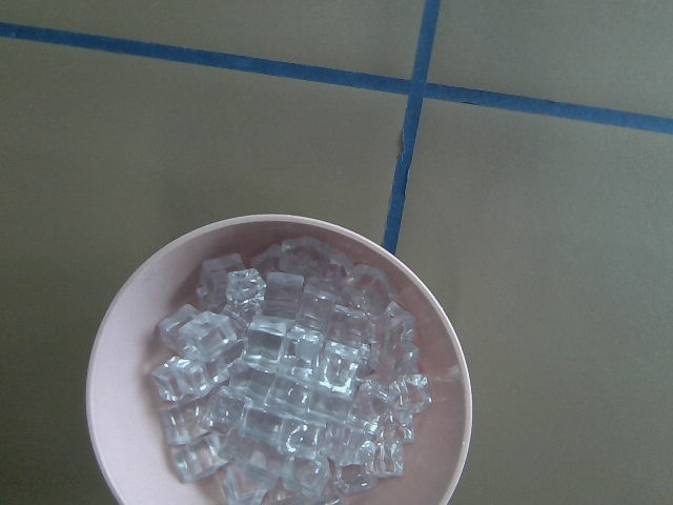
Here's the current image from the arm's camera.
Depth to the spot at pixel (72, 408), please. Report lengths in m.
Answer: 0.365 metres
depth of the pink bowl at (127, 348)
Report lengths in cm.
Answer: 28.3 centimetres
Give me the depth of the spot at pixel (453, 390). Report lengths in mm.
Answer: 262 millimetres
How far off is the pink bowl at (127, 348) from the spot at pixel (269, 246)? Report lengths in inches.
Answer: 4.0 inches
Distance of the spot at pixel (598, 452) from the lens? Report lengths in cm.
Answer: 34.2 centimetres
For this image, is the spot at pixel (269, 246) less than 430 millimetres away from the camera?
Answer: yes
